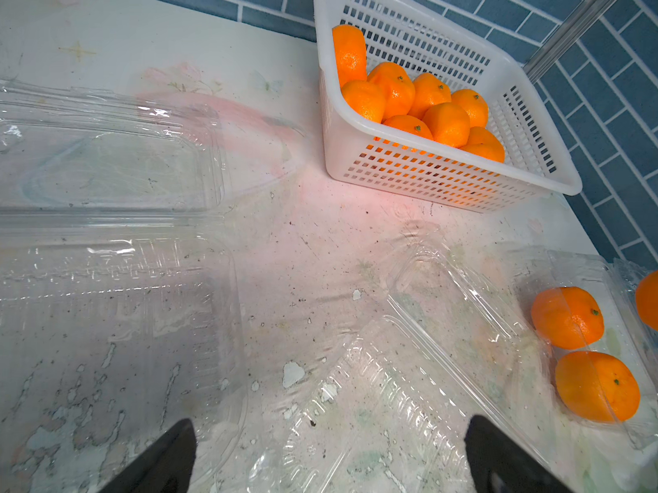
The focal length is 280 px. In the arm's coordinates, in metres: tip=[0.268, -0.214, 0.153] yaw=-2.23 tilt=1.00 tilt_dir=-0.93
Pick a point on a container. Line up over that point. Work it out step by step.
Container: at (94, 325)
Spot straight below the gripper: (258, 417)
Offset right in the image ≈ -0.124 m
Offset up in the image ≈ 0.056 m
Image right, in the arm's axes = (cos(yaw), sin(yaw)) = (cos(-2.23), sin(-2.23)) = (-0.612, -0.790)
Image up, in the arm's axes = (-sin(yaw), cos(yaw)) = (0.790, -0.612)
Move = offset right · image right + offset up · image up = -0.124 · (-0.612, -0.790) + 0.056 · (0.790, -0.612) = (0.120, 0.064) m
Goal = tip + move = (0.268, -0.214) + (0.120, 0.064) = (0.388, -0.150) m
Length of the move = √(0.120² + 0.064²) = 0.136 m
Lined up to begin with (within 0.02 m)? 0.136 ≥ 0.02, so no
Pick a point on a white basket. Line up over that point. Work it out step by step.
White basket: at (377, 156)
Spot straight below the gripper: (258, 417)
Offset right in the image ≈ 0.083 m
Offset up in the image ≈ 0.225 m
Image right, in the arm's axes = (cos(yaw), sin(yaw)) = (cos(-2.23), sin(-2.23)) = (-0.612, -0.790)
Image up, in the arm's axes = (-sin(yaw), cos(yaw)) = (0.790, -0.612)
Move = offset right · image right + offset up · image up = 0.083 · (-0.612, -0.790) + 0.225 · (0.790, -0.612) = (0.127, -0.203) m
Goal = tip + move = (0.268, -0.214) + (0.127, -0.203) = (0.395, -0.417) m
Length of the move = √(0.127² + (-0.203)²) = 0.239 m
Lined up to begin with (within 0.02 m)? 0.239 ≥ 0.02, so no
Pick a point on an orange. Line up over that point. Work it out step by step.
Orange: at (599, 392)
Spot straight below the gripper: (258, 417)
Offset right in the image ≈ 0.351 m
Offset up in the image ≈ 0.020 m
Image right, in the arm's axes = (cos(yaw), sin(yaw)) = (cos(-2.23), sin(-2.23)) = (-0.612, -0.790)
Image up, in the arm's axes = (-sin(yaw), cos(yaw)) = (0.790, -0.612)
Move = offset right · image right + offset up · image up = 0.351 · (-0.612, -0.790) + 0.020 · (0.790, -0.612) = (-0.199, -0.290) m
Goal = tip + move = (0.268, -0.214) + (-0.199, -0.290) = (0.069, -0.504) m
Length of the move = √((-0.199)² + (-0.290)²) = 0.352 m
Lined up to begin with (within 0.02 m)? 0.352 ≥ 0.02, so no
